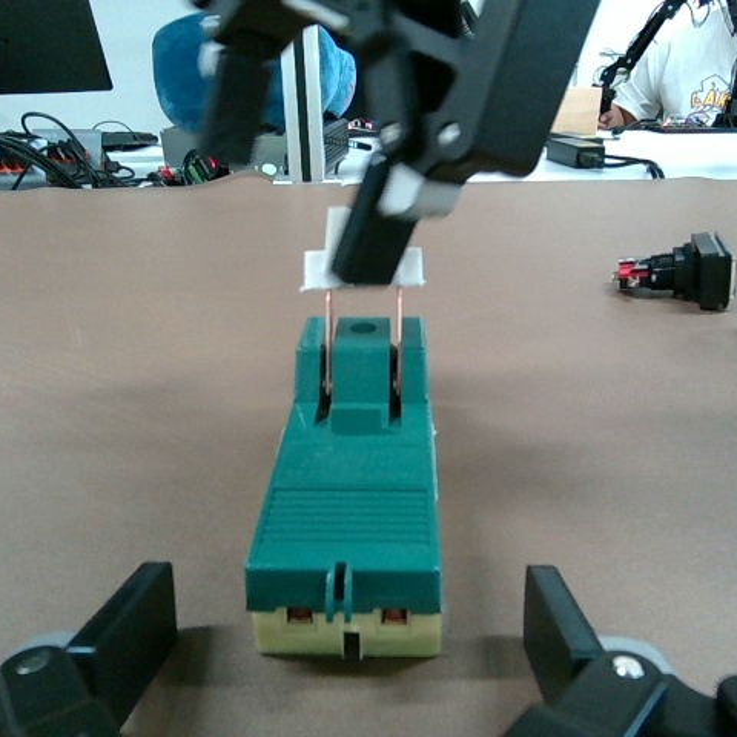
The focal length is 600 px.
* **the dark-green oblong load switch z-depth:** 14 cm.
